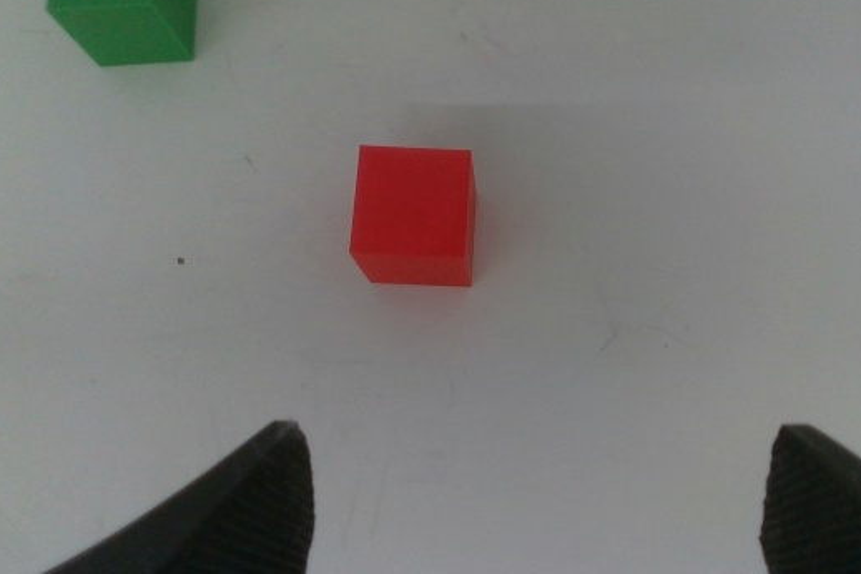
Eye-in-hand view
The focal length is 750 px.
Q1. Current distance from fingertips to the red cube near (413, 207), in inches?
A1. The red cube near (413, 207) is 8.6 in away.

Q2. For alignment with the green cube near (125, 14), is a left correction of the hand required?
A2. Yep.

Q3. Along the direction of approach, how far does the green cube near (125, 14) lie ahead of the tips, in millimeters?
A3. About 288 mm, forward only.

